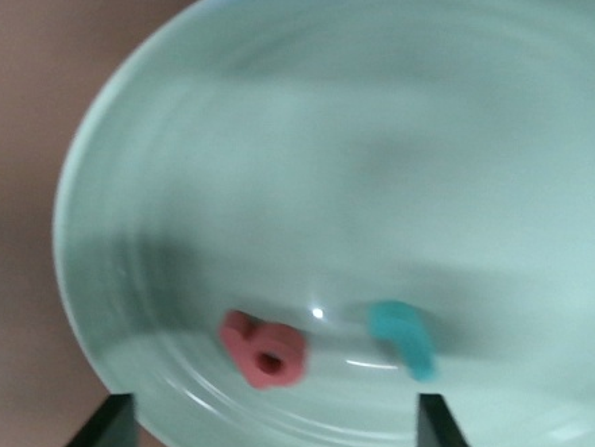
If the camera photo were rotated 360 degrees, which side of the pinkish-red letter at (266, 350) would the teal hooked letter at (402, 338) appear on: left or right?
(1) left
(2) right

2

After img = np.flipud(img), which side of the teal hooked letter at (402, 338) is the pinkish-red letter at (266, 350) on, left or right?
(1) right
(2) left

2

